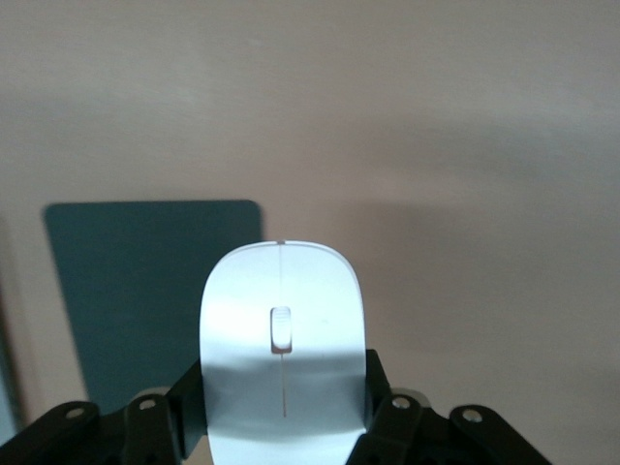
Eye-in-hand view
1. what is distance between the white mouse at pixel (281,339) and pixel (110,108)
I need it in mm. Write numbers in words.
two hundred fourteen millimetres
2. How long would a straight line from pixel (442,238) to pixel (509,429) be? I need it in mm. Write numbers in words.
one hundred eighty-two millimetres
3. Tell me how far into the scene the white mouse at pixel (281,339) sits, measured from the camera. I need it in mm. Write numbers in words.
one hundred twenty-five millimetres
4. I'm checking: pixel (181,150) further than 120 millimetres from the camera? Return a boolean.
true
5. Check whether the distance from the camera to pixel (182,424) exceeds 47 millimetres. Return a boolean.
true
